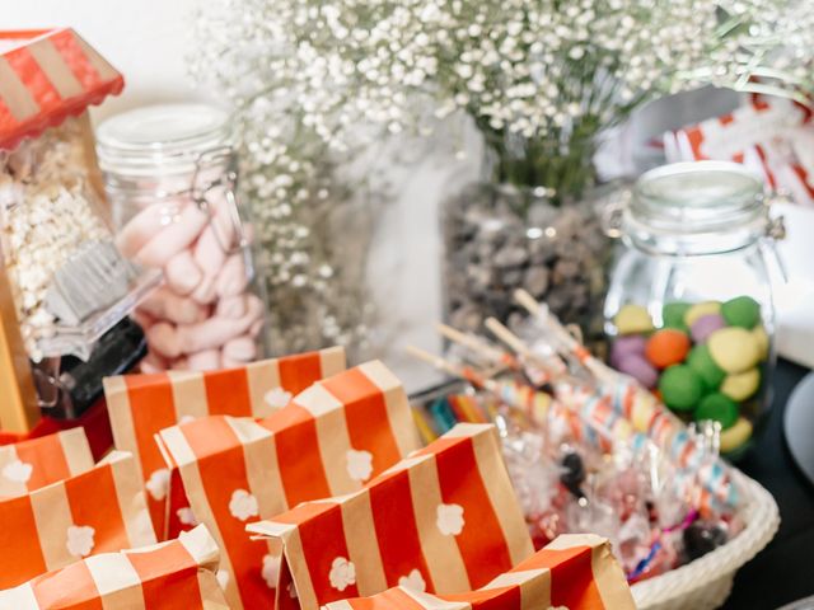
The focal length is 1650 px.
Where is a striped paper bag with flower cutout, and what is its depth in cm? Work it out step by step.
Location: (199, 400)
Endpoints: (120, 449), (338, 347)
Size in the image = √((338 - 120)² + (449 - 347)²) = 241 px
True size ≈ 13.3 cm
Distance = focal length × true size / size in the image = 1650 × 13.3 / 241 = 91.1 cm
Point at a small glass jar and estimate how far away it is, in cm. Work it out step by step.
Location: (698, 294)
Endpoints: (683, 164), (726, 454)
Size in the image = √((726 - 683)² + (454 - 164)²) = 293 px
True size ≈ 19.5 cm
Distance = focal length × true size / size in the image = 1650 × 19.5 / 293 = 109.8 cm
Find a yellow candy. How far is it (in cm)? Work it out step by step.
Location: (734, 348)
Endpoints: (709, 338), (758, 360)
Size in the image = √((758 - 709)² + (360 - 338)²) = 54 px
True size ≈ 3.5 cm
Distance = focal length × true size / size in the image = 1650 × 3.5 / 54 = 106.9 cm
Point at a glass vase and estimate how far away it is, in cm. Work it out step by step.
Location: (523, 256)
Endpoints: (444, 244), (606, 267)
Size in the image = √((606 - 444)² + (267 - 244)²) = 164 px
True size ≈ 11.4 cm
Distance = focal length × true size / size in the image = 1650 × 11.4 / 164 = 114.7 cm
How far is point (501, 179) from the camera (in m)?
1.159
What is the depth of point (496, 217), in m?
1.152
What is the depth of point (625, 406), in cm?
106.1
